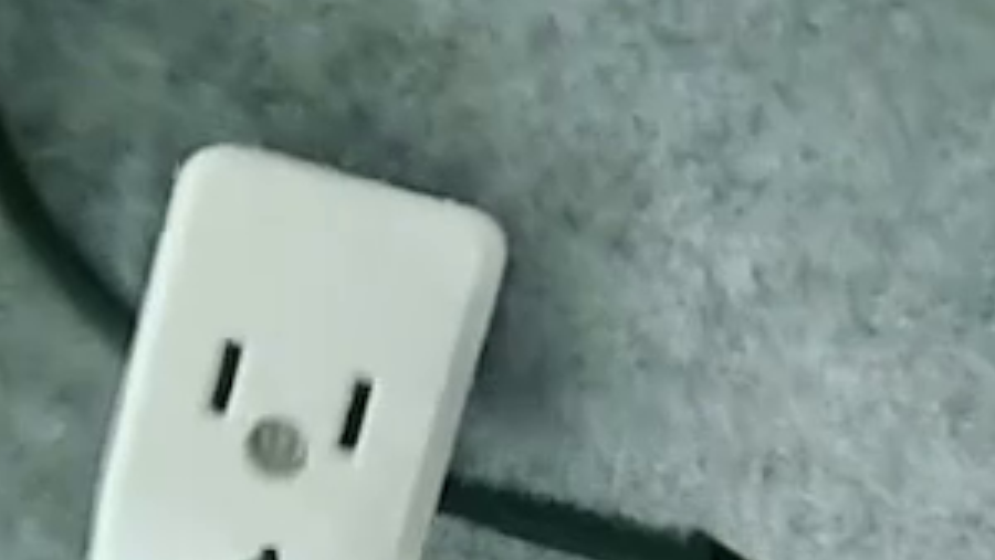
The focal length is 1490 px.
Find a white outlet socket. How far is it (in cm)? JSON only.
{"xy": [283, 412], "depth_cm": 14.8}
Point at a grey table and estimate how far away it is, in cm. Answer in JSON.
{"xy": [973, 207], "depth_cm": 14.7}
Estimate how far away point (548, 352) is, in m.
0.155
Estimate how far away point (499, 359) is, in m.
0.155
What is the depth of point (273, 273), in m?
0.146
